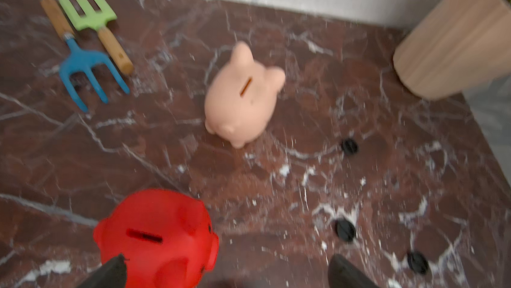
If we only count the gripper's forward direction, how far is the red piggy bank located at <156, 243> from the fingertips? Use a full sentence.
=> The approach depth from the fingertips to the red piggy bank located at <156, 243> is about 0.064 metres.
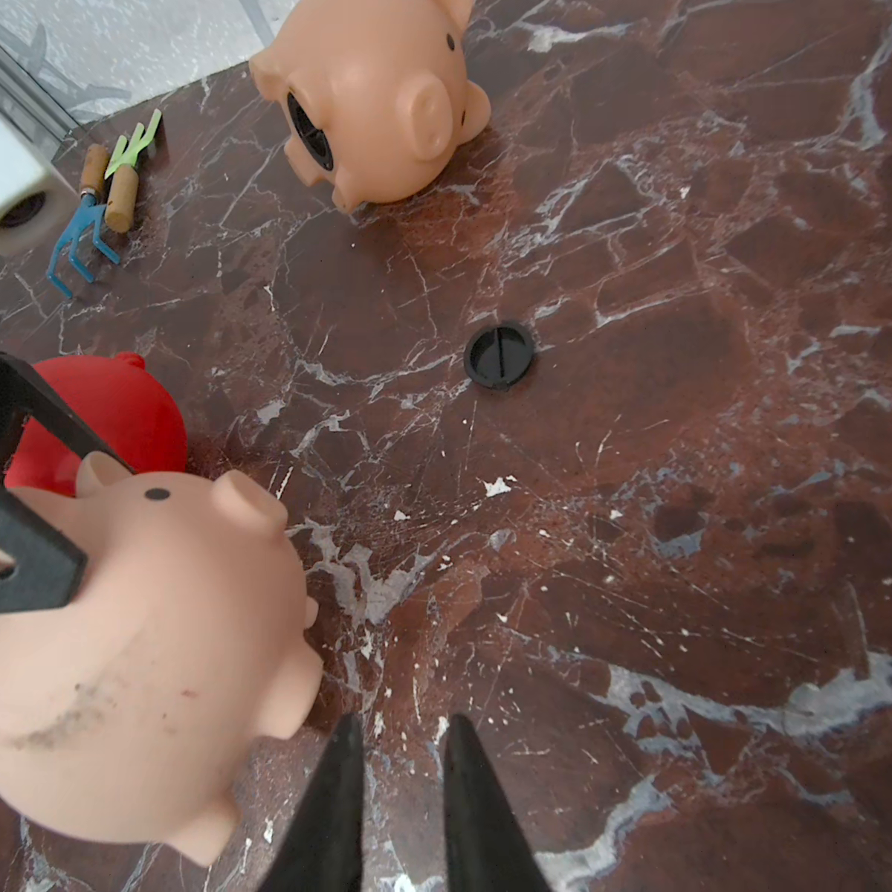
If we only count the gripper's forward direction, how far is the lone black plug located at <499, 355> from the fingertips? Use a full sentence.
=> The approach depth from the fingertips to the lone black plug located at <499, 355> is about 0.187 metres.
